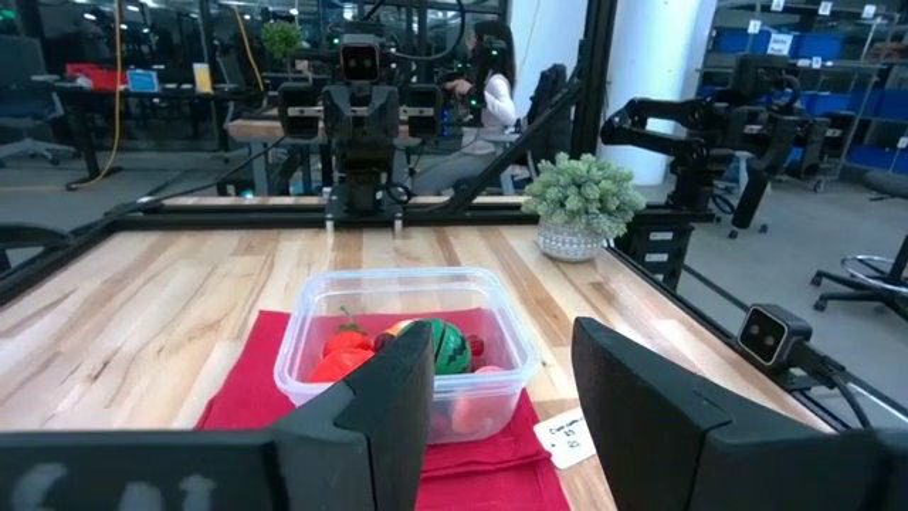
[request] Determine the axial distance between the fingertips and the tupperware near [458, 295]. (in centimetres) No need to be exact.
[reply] 30 cm
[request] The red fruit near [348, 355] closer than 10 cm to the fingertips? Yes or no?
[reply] no
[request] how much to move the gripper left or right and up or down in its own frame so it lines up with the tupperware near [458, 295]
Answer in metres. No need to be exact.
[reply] 0.01 m to the left, then 0.12 m down
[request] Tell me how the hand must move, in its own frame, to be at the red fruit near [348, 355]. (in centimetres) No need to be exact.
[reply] 9 cm to the left, then 12 cm down, then 18 cm forward
